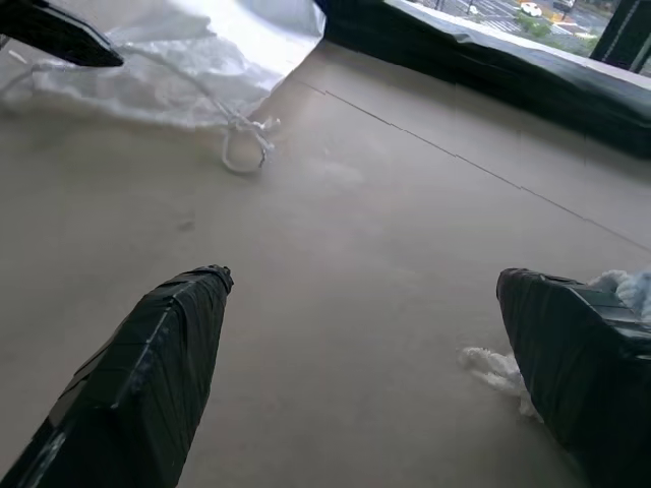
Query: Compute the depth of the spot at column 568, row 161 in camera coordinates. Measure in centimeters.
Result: The spot at column 568, row 161 sits about 32.2 cm away.
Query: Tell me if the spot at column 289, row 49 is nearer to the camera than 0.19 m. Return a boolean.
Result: false
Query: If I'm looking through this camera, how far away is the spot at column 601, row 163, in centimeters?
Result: Roughly 32.7 cm.
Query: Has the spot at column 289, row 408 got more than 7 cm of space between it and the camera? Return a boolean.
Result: true
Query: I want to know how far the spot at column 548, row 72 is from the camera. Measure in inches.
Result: It's 14.8 in away.
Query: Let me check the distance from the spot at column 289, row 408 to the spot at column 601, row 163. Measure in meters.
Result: 0.331 m or so.
